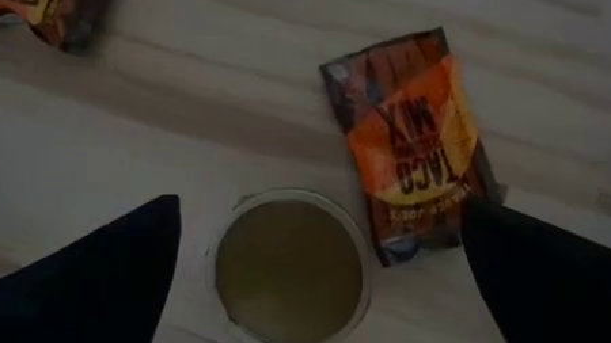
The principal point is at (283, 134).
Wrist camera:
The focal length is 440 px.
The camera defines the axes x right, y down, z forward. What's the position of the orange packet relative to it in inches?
2.8, 0.2, 9.8

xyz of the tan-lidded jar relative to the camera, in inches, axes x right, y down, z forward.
0.1, 1.8, 6.1

